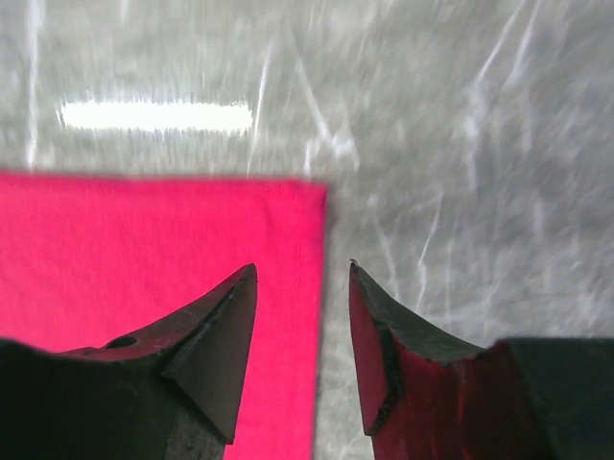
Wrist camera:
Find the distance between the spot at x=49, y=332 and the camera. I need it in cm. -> About 22.9 cm
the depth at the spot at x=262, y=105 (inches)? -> About 6.9 in
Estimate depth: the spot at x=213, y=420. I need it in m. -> About 0.087 m
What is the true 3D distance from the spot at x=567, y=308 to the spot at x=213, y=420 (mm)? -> About 182 mm
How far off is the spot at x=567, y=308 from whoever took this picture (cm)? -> About 18.9 cm
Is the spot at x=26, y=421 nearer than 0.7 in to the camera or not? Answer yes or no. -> No
